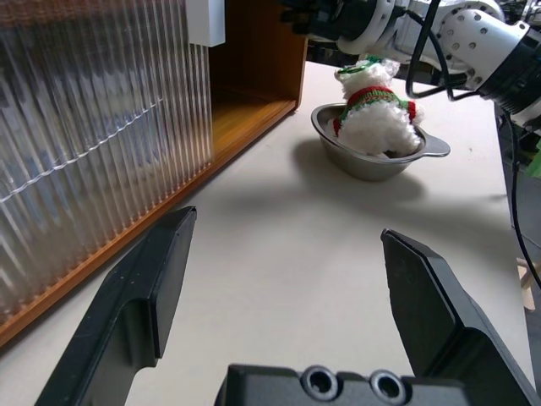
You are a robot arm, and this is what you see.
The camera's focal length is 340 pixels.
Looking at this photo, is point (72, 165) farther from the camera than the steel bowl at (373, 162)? No.
